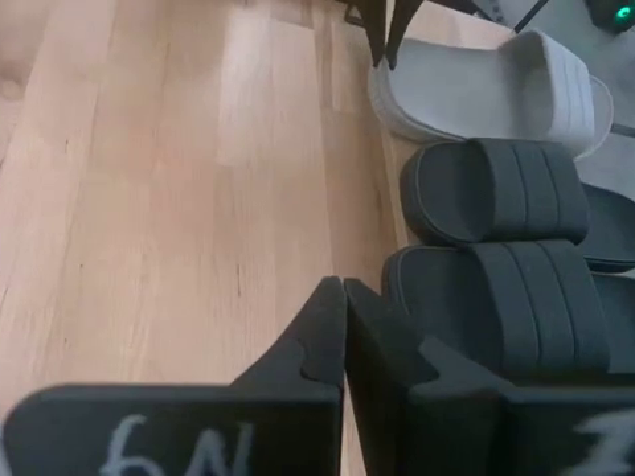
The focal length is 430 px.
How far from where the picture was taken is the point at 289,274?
12.62 inches

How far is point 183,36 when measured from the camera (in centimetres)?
37.6

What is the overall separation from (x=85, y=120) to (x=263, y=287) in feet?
0.591

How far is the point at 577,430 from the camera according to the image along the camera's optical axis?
0.119 feet

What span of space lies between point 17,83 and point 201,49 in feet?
0.491

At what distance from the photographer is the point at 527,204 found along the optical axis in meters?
0.304

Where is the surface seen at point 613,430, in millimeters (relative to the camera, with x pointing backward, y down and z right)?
(-37, 16, 24)

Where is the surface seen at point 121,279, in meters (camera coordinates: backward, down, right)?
(-0.273, 0.027, -0.128)

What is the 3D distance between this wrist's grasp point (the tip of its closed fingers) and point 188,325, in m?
0.194

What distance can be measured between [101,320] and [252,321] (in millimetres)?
96

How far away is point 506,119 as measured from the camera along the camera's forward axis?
0.381 meters

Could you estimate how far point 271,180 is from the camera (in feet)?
1.145

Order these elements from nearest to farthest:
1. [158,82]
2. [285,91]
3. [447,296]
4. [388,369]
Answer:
[388,369] < [447,296] < [158,82] < [285,91]

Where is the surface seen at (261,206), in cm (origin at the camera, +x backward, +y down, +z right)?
(-33.5, -2.4, -4.4)

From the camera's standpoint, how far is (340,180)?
376 mm

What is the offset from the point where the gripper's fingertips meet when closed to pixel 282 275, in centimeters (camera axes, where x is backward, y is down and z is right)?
(-20.9, 1.0, -3.1)

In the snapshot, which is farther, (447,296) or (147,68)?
(147,68)

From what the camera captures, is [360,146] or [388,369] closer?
[388,369]

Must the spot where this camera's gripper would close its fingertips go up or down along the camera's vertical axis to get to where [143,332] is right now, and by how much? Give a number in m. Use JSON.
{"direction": "down", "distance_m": 0.042}

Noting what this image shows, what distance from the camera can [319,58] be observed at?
0.429 m

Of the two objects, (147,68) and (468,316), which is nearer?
(468,316)

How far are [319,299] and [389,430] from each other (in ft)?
0.103

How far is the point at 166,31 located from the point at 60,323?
0.265 metres

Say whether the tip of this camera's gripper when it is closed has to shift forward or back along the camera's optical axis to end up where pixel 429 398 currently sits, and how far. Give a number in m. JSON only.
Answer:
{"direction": "back", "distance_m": 0.053}

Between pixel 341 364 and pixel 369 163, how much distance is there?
345 millimetres

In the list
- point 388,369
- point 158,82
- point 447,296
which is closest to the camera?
point 388,369

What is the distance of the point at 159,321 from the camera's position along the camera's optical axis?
0.891 feet
